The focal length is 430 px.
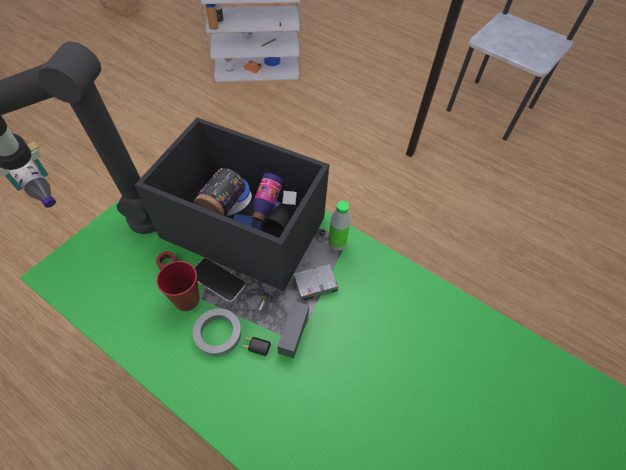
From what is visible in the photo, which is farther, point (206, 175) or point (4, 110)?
point (206, 175)

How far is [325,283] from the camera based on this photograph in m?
1.08

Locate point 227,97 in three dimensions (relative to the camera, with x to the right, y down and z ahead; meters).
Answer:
(-0.532, -0.853, 2.659)

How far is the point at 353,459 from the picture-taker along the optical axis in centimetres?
88.5

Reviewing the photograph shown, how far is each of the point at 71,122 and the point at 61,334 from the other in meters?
1.33

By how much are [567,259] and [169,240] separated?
1.87 m

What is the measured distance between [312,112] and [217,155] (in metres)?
1.53

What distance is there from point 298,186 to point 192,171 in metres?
0.30

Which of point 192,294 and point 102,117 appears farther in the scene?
point 192,294

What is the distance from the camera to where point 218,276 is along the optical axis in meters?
1.10

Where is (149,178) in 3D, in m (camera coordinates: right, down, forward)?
(-0.387, -0.134, 1.011)

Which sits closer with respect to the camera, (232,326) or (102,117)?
(102,117)

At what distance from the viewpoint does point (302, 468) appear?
0.87m

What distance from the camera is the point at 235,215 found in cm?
107.6

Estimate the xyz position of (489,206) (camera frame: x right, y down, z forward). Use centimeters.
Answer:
(92.5, -15.0, 224.6)

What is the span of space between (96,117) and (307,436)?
2.608 feet

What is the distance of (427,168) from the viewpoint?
238.1 centimetres

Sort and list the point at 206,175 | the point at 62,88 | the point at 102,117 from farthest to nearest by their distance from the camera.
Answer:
1. the point at 206,175
2. the point at 102,117
3. the point at 62,88

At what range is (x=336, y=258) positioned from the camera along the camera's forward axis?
115.5 cm

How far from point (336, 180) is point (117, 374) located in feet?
4.53

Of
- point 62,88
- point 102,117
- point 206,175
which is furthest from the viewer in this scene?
point 206,175

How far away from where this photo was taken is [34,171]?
3.711 ft

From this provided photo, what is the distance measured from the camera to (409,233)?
2.13 m
